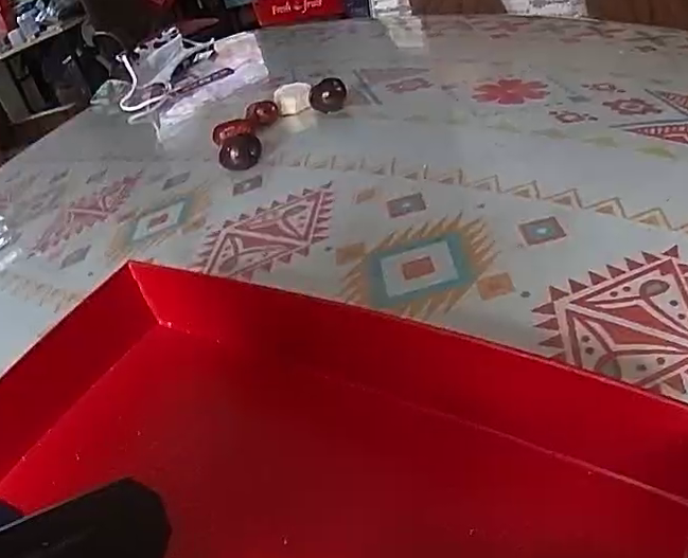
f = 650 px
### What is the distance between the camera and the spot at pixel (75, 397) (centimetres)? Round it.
25 centimetres

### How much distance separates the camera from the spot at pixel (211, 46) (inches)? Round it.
31 inches

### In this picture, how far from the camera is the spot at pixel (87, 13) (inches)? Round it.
122 inches

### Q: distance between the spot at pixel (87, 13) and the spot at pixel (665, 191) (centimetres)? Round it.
349 centimetres

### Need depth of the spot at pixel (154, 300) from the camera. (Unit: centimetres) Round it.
27 centimetres

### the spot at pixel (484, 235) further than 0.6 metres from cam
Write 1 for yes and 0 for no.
0

